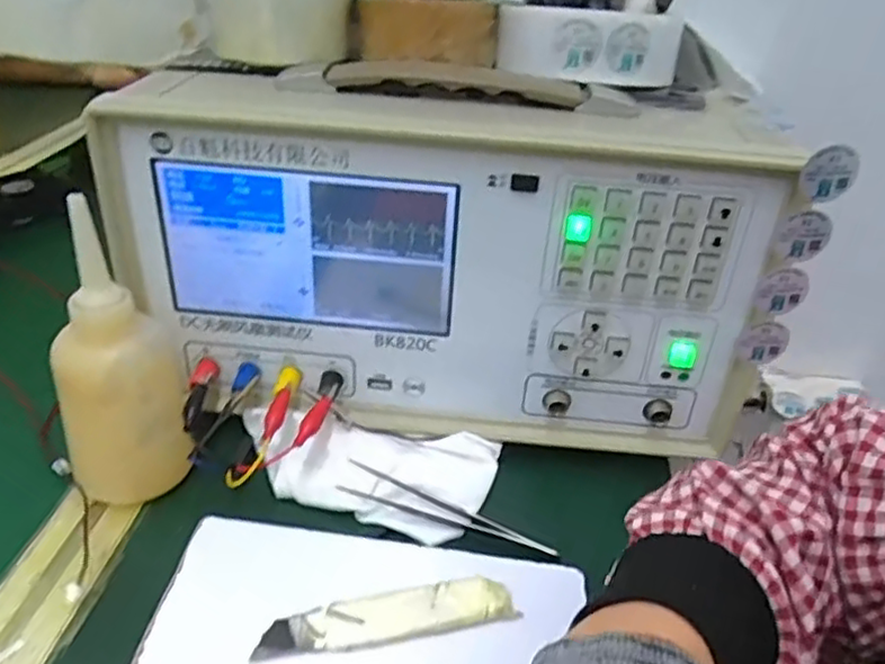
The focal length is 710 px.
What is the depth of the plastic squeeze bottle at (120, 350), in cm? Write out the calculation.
Opposite edges: (80, 193), (144, 502)
True span parallel to the image plane ≈ 16.5 cm
Span in pixels = √((144 - 80)² + (502 - 193)²) = 316 px
Depth = focal length × true span / span in pixels = 710 × 16.5 / 316 = 37.1 cm
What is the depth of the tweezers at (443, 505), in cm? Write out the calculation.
Opposite edges: (349, 458), (556, 556)
True span parallel to the image plane ≈ 12.2 cm
Span in pixels = √((556 - 349)² + (556 - 458)²) = 229 px
Depth = focal length × true span / span in pixels = 710 × 12.2 / 229 = 37.8 cm
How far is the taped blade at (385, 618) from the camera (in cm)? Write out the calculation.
Opposite edges: (259, 642), (511, 594)
True span parallel to the image plane ≈ 11.5 cm
Span in pixels = √((511 - 259)² + (642 - 594)²) = 257 px
Depth = focal length × true span / span in pixels = 710 × 11.5 / 257 = 31.8 cm
